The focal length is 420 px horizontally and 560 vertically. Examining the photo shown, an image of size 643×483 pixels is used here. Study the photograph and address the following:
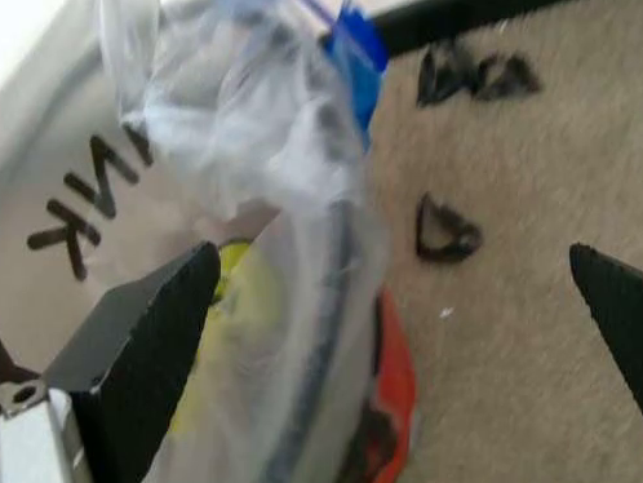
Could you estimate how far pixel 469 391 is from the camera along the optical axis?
1.176ft

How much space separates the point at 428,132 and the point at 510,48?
0.109 meters

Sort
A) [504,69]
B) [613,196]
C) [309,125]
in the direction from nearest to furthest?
[309,125], [613,196], [504,69]

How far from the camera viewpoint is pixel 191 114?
16.6 centimetres

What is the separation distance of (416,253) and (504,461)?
0.531 ft

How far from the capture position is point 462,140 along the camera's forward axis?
43.2cm

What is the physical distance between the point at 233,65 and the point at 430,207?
0.981 ft

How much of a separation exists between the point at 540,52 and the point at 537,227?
148 millimetres

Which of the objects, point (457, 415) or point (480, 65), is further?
point (480, 65)

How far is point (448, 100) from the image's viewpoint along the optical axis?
1.483 ft

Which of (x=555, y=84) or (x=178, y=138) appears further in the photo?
(x=555, y=84)

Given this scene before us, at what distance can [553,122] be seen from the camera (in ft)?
1.306

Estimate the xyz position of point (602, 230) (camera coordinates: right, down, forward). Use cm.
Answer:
(24.7, -0.7, 35.2)

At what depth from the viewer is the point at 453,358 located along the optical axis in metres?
0.372

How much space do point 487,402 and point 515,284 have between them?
3.30 inches

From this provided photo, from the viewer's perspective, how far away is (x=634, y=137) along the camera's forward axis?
1.187ft

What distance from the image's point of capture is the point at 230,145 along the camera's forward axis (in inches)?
6.36

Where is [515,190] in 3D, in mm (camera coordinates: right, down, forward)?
(188, -37, 395)

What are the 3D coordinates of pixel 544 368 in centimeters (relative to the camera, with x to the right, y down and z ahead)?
(18.7, 8.0, 33.9)

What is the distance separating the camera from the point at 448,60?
0.464 m

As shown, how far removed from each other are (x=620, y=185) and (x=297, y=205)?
34.2 centimetres

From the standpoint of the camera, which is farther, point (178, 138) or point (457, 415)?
point (457, 415)

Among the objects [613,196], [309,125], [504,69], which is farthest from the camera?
[504,69]
